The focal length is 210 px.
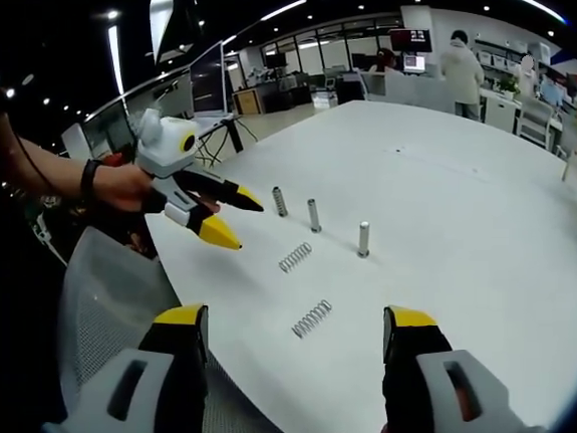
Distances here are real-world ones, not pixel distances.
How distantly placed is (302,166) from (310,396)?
48.1 cm

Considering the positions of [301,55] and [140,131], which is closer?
[140,131]

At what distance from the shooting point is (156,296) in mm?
297

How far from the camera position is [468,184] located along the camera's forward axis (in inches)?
13.16

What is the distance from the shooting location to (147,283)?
30.1 centimetres

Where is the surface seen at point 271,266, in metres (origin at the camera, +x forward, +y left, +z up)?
(0.306, 0.025, -0.074)

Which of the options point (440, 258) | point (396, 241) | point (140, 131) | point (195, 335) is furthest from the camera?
point (396, 241)

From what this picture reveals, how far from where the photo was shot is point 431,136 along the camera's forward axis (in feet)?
1.761

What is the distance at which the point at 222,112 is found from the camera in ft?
1.842

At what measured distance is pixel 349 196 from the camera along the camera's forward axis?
39.1 centimetres

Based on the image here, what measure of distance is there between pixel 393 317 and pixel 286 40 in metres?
6.811

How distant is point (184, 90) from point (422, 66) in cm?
567.1

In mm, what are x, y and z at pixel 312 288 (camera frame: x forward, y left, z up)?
(262, -31, -93)

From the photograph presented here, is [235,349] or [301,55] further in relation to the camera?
[301,55]

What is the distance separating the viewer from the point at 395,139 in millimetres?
554

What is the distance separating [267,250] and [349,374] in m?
0.219

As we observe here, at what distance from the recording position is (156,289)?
310 mm

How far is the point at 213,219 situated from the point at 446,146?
63.5 cm

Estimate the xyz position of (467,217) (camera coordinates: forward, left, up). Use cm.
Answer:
(27.4, -31.1, -0.1)

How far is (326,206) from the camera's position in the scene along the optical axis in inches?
15.13

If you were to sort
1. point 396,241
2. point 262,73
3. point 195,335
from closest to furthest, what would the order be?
point 195,335, point 396,241, point 262,73

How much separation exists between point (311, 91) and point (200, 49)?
3526 mm
